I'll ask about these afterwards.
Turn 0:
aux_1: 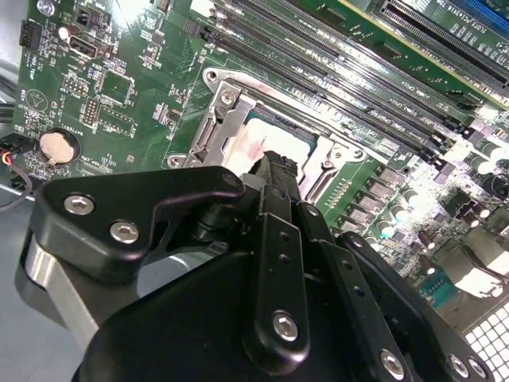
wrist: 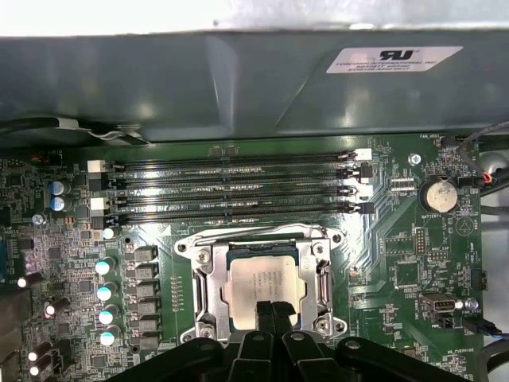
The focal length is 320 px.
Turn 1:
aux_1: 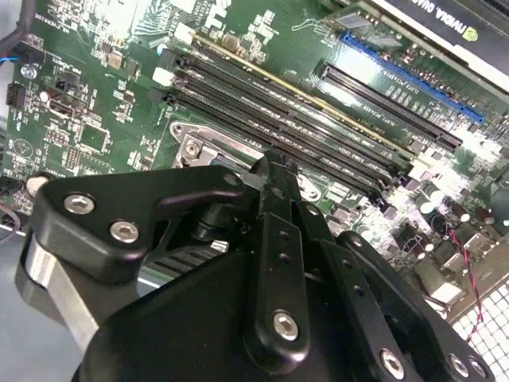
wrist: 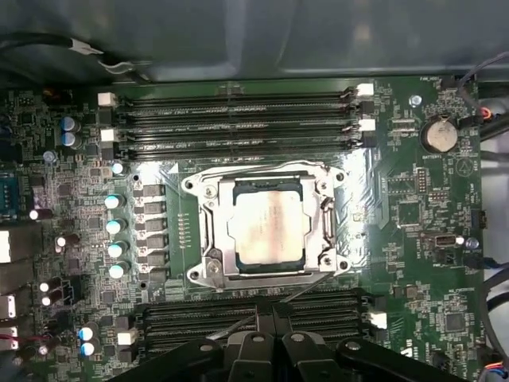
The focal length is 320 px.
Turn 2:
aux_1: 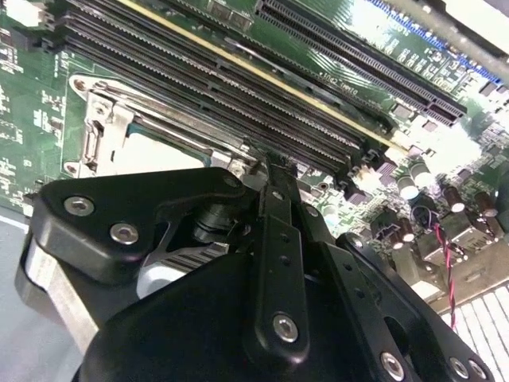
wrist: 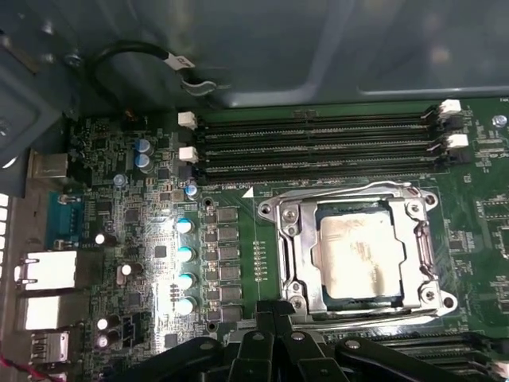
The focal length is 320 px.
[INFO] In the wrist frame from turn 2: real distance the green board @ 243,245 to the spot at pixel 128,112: 9.6 cm
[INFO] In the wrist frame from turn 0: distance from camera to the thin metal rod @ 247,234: 18.9 cm
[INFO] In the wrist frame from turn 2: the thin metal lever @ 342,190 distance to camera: 17.8 cm
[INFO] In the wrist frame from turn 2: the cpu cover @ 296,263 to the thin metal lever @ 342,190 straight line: 4.9 cm
